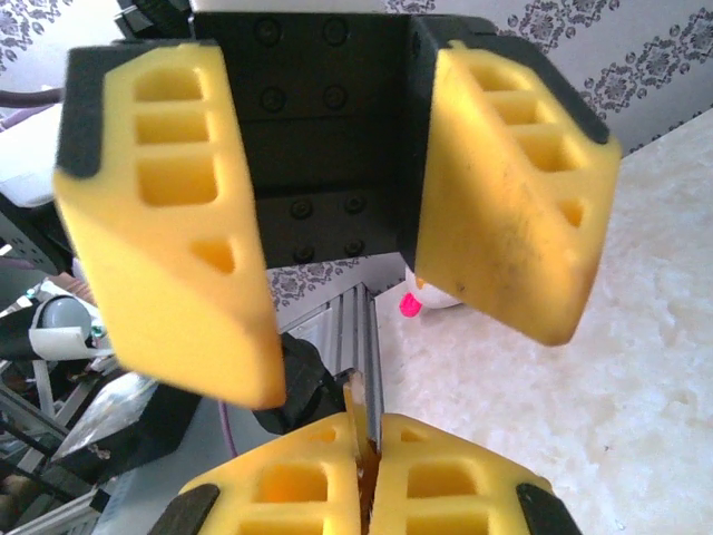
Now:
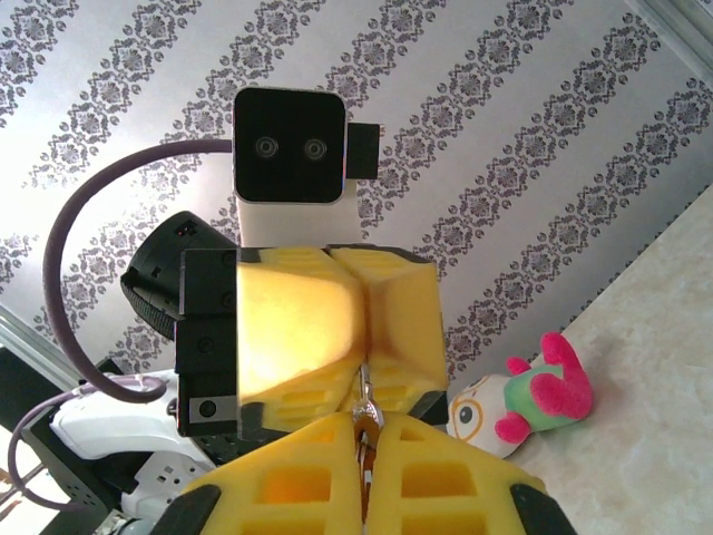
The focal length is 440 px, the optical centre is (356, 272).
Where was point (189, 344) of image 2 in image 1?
moved
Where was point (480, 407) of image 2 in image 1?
hidden
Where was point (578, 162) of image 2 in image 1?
[619, 32]
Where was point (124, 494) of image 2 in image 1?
[75, 258]
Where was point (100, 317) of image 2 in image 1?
[35, 64]
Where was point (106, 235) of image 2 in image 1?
out of view
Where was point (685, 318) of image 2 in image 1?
[664, 216]
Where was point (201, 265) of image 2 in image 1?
moved
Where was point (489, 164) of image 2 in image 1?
[529, 4]
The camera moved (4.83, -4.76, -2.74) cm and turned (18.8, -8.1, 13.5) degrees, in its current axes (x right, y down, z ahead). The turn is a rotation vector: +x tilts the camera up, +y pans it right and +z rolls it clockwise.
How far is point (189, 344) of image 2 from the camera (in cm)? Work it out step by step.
Match in image 1: it moved, so can't triangulate
Depth ≈ 15.8 cm
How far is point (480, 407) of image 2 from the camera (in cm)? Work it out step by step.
Match in image 1: hidden, so can't triangulate
Depth ≈ 53.1 cm
